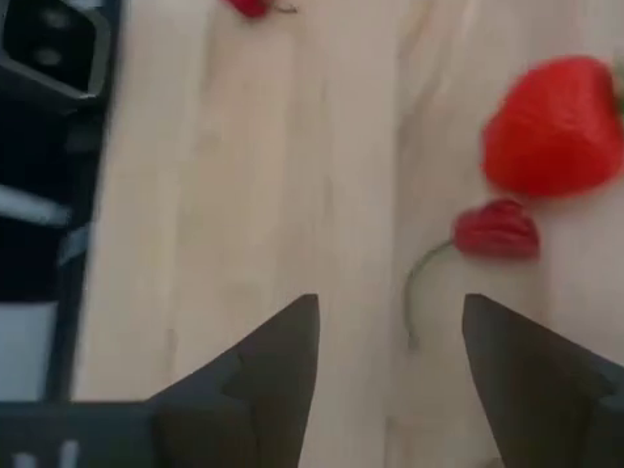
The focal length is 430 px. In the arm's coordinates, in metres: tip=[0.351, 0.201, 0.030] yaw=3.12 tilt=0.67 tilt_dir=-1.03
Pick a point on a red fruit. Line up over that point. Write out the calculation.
Red fruit: at (553, 133)
Spot straight below the gripper: (433, 310)
Gap right in the picture ~ 0.040 m
Gap up in the picture ~ 0.046 m
Picture right, in the arm's axes = (cos(yaw), sin(yaw)) = (cos(3.12), sin(3.12)) = (-1.000, 0.022)
Picture up, in the arm's axes = (-sin(yaw), cos(yaw)) = (-0.022, -1.000)
Move = gap right * picture right + gap up * picture up = 0.040 * (-1.000, 0.022) + 0.046 * (-0.022, -1.000) = (-0.041, -0.045) m
New position = tip + move = (0.351, 0.201) + (-0.041, -0.045) = (0.310, 0.156) m
Distance to move = sqrt((-0.041)**2 + (-0.045)**2) = 0.061 m
Lined up to begin with (within 0.02 m)? 0.061 >= 0.02, so no
